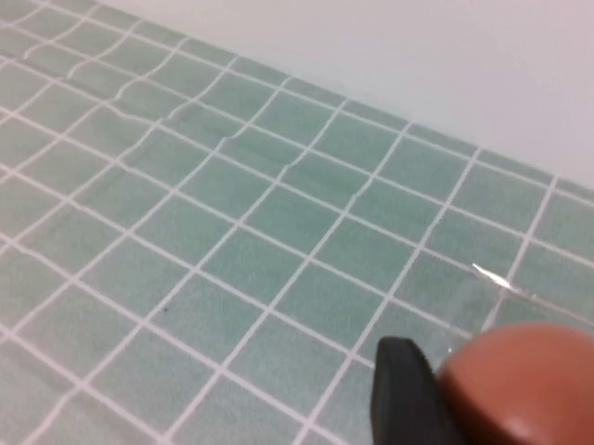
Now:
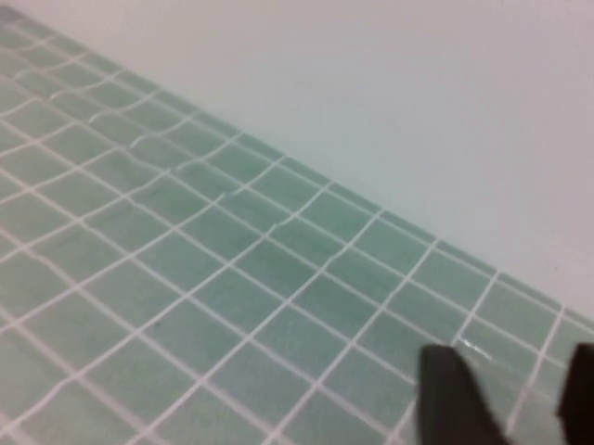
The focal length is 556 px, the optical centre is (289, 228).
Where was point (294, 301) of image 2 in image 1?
[317, 257]
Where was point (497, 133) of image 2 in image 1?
[541, 11]
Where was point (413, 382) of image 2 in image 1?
[464, 334]
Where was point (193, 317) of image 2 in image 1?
[204, 294]
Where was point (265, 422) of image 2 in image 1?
[297, 407]
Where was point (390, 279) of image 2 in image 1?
[426, 210]
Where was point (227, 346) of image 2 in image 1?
[246, 323]
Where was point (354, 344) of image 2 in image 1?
[391, 298]
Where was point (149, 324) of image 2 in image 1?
[157, 310]
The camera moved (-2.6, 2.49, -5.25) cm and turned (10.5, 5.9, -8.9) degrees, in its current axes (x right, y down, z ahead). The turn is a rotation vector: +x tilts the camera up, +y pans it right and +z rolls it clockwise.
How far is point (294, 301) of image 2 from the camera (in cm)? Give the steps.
Same point in image 1: (317, 257)
Lens distortion: small
Corrected for the turn = (317, 257) rotated by (-10.5, -5.9, 8.9) degrees = (247, 361)
Shift in y = 361 - 301 = 60 px
Pixels from centre = 361 - 228 = 133 px
Depth = (focal length × move down - pixels from centre × move ahead) / shift = (556 × 2.49 - 133 × (-5.25)) / 60 = (1384.44 - (-698.25)) / 60 = 2082.69 / 60 = 34.7 cm
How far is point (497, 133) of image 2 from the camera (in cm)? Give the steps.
Same point in image 1: (541, 11)
Lens distortion: small
Corrected for the turn = (541, 11) rotated by (-10.5, -5.9, 8.9) degrees = (485, 161)
Shift in y = 161 - 133 = 28 px
Pixels from centre = 161 - 228 = -67 px
Depth = (focal length × move down - pixels from centre × move ahead) / shift = (556 × 2.49 - (-67) × (-5.25)) / 28 = (1384.44 - 351.75) / 28 = 1032.69 / 28 = 36.9 cm
